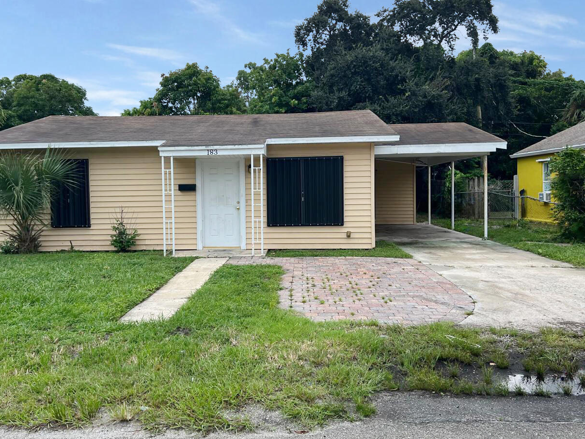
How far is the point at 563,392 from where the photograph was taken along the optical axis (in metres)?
3.81

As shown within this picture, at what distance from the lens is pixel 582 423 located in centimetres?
332

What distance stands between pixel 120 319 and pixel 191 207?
5.92 metres

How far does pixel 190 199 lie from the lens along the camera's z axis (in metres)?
11.1

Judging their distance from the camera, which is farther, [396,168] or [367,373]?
[396,168]

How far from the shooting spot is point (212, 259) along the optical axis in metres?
9.86

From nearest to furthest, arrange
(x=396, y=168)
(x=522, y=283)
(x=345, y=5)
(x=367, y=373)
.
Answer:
(x=367, y=373) < (x=522, y=283) < (x=396, y=168) < (x=345, y=5)

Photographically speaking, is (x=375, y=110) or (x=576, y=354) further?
(x=375, y=110)

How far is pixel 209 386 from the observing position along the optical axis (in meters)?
3.60

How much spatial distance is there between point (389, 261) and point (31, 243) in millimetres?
7975

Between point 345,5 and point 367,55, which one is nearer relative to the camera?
point 367,55

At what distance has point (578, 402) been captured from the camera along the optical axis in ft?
12.0

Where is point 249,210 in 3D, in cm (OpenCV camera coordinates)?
(-99, -20, 1113)

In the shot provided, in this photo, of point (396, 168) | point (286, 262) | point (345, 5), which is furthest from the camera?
point (345, 5)

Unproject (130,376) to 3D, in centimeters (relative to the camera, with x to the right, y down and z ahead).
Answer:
(-128, 124, 378)

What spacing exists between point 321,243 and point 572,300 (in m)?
5.54

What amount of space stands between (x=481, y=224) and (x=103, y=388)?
16500 mm

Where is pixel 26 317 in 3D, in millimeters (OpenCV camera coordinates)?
(-2966, 1097, 5242)

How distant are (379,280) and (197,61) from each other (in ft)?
90.8

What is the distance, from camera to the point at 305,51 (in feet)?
97.6

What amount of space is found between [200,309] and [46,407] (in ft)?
8.18

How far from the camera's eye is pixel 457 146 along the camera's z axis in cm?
1176

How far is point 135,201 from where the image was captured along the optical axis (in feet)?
36.6
